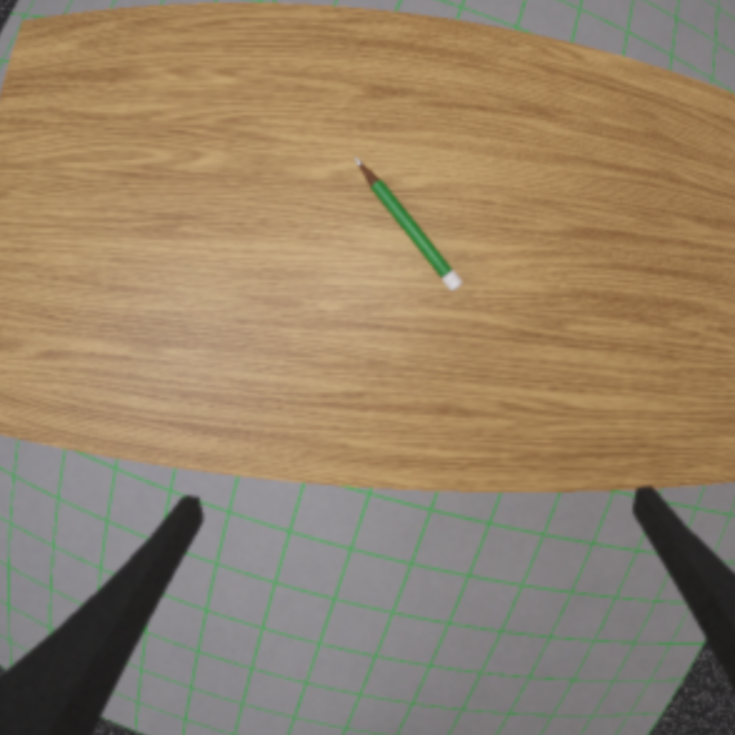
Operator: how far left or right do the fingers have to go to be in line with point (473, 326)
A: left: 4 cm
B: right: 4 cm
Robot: B
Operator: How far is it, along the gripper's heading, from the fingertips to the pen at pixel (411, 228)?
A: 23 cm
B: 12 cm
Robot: A
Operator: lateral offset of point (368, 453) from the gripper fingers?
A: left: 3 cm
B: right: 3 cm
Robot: A
